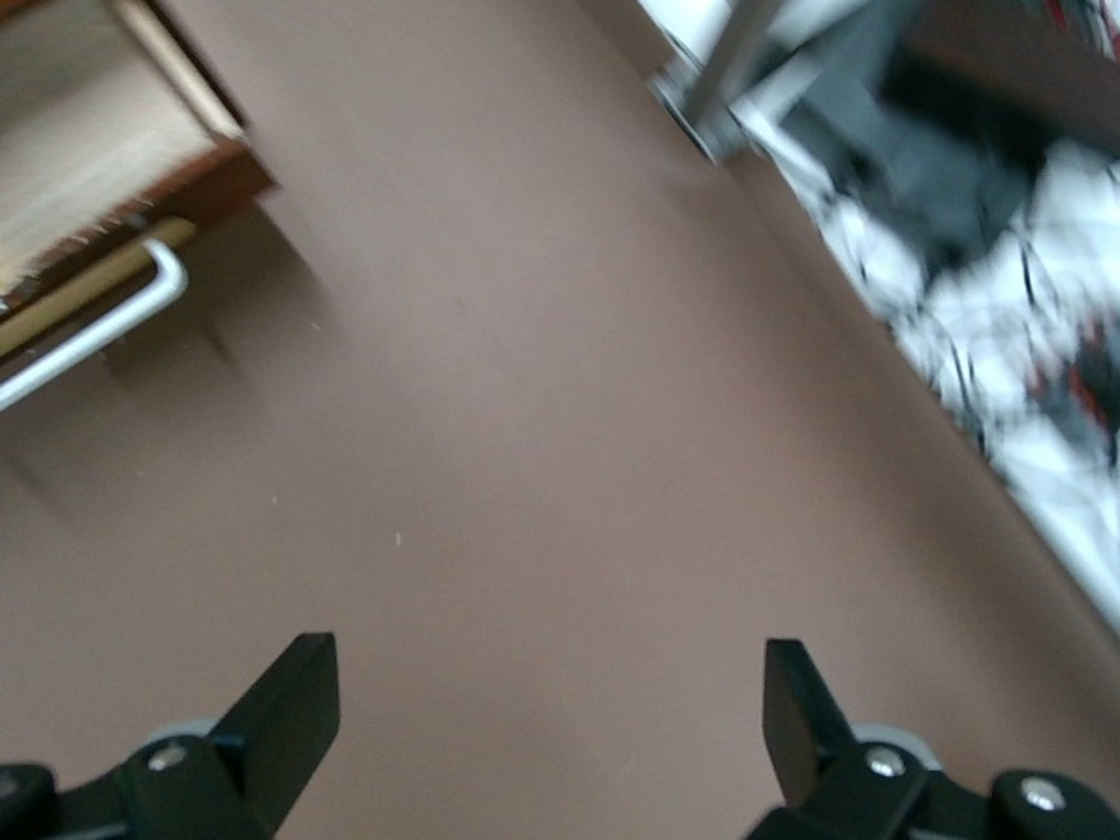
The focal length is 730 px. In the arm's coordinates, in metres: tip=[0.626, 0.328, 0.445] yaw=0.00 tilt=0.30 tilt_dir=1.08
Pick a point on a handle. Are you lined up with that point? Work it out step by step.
Handle: at (170, 284)
Spot straight below the gripper: (512, 542)
Offset right in the picture ≈ -0.211 m
Offset up in the picture ≈ 0.168 m
Picture right, in the arm's axes = (cos(yaw), sin(yaw)) = (cos(0.00), sin(0.00)) = (1.000, 0.000)
Picture up, in the arm's axes = (-sin(yaw), cos(yaw)) = (0.000, 1.000)
Move = offset right · picture right + offset up · picture up = -0.211 · (1.000, 0.000) + 0.168 · (0.000, 1.000) = (-0.211, 0.168) m
Target = tip + move = (0.626, 0.328) + (-0.211, 0.168) = (0.415, 0.496) m
Distance to move = √((-0.211)² + 0.168²) = 0.270 m
Lined up (within 0.02 m)? 0.270 ≥ 0.02, so no
